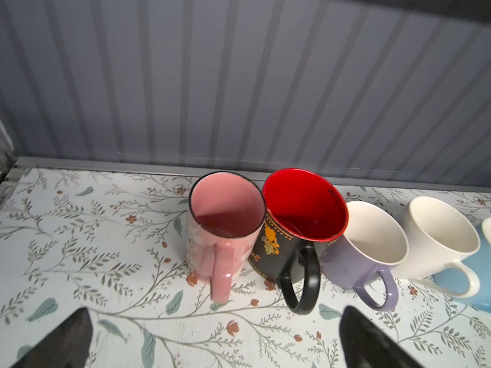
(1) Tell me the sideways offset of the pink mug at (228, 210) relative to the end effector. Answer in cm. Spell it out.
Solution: Two centimetres right
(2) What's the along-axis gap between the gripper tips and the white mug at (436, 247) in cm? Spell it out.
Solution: Seventeen centimetres
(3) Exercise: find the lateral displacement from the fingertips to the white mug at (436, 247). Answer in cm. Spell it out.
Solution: Twenty-seven centimetres right
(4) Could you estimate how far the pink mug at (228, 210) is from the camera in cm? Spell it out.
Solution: Thirty-three centimetres
